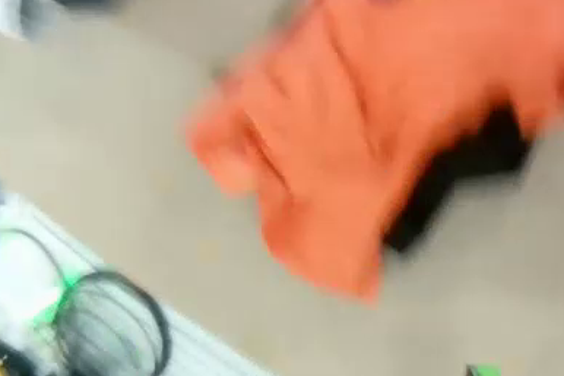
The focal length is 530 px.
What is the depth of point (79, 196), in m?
0.56
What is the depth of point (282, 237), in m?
0.47
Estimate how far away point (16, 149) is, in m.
0.57
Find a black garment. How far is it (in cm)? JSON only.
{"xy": [498, 151], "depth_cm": 38.0}
